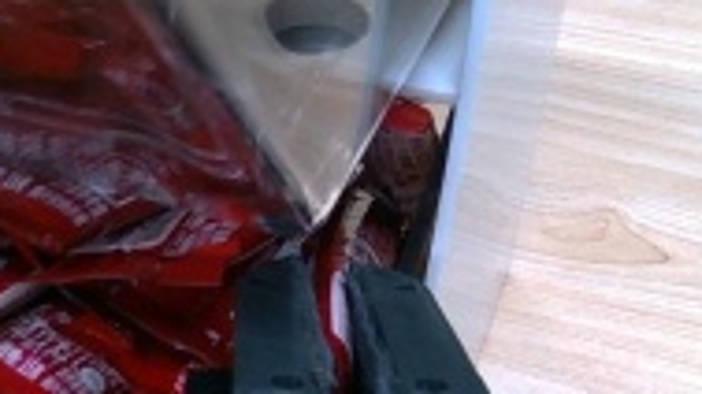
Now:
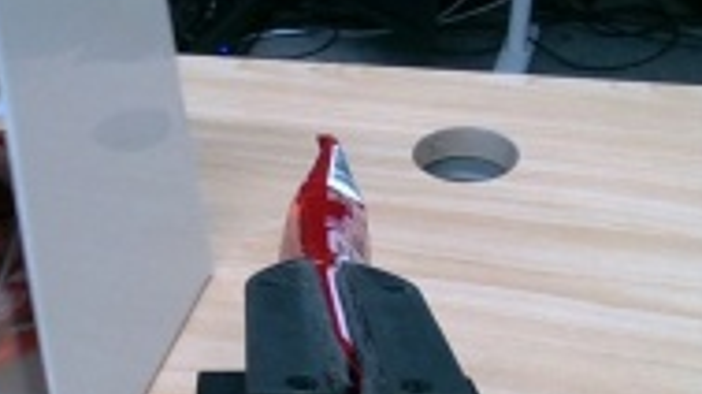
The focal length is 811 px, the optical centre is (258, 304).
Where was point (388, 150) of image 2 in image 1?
out of view
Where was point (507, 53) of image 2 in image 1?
out of view
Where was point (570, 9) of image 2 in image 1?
out of view
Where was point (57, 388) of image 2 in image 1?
out of view
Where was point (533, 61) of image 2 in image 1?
out of view
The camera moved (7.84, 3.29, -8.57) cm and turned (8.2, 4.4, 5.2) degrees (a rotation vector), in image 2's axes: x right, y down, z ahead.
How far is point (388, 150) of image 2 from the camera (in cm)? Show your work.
In image 1: out of view, so can't triangulate
Depth ≈ 40.2 cm
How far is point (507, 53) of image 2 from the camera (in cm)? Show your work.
In image 1: out of view, so can't triangulate
Depth ≈ 170.5 cm
